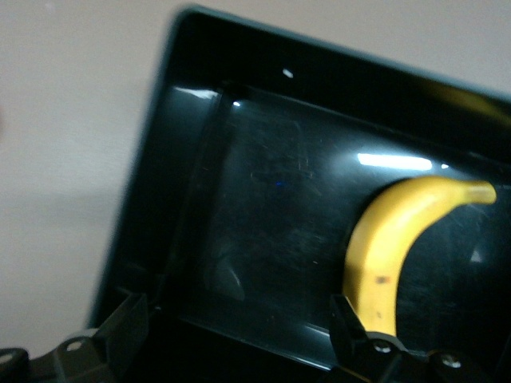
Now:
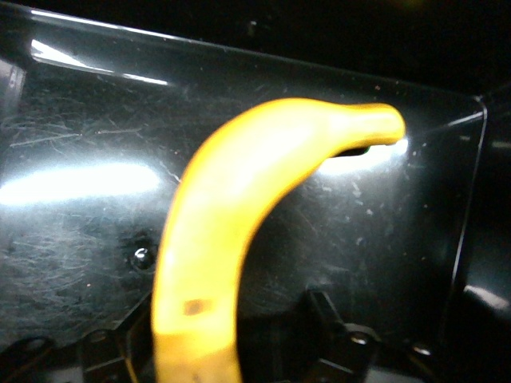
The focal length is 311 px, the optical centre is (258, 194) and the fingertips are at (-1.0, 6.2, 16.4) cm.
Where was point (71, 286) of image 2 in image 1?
[305, 261]
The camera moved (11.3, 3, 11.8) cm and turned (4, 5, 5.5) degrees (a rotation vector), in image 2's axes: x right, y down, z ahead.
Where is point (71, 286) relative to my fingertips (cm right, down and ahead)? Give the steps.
In image 1: (305, 261)
Lens distortion: small
With the camera's turn undone = (305, 261) rotated by (-4, -5, -5.5) degrees = (285, 280)
Parallax in x = 285 − 71 = 214 px
Pixels from centre = 285 − 258 = 27 px
Depth = (focal length × move right − pixels from centre × move ahead) ÷ parallax = (311 × 11.3 − 27 × 11.8) ÷ 214 = (3514.3 − 318.6) ÷ 214 = 3195.7 ÷ 214 = 14.9 cm
Right of the camera ≈ -9.1 cm
Down from the camera ≈ 4.5 cm
Offset = (right, down, depth) − fingertips = (-9.1, 4.5, 14.9) − (-1.0, 6.2, 16.4) = (-8.1, -1.7, -1.5) cm
Between the fingers? no
